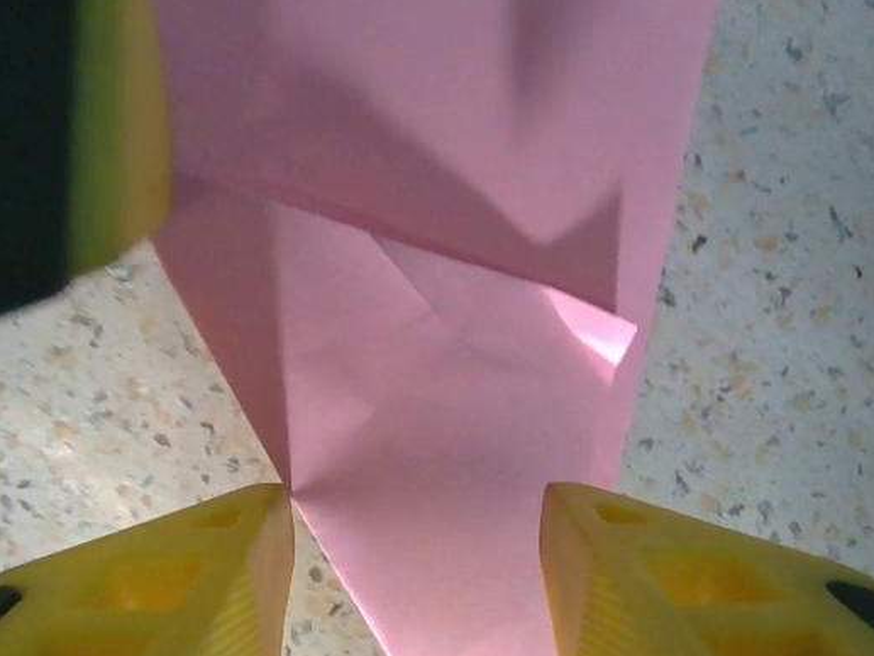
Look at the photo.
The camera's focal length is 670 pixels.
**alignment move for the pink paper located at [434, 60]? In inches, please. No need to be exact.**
right by 0, up by 2

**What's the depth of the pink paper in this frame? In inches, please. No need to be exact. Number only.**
5

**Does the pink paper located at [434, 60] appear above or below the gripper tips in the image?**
above

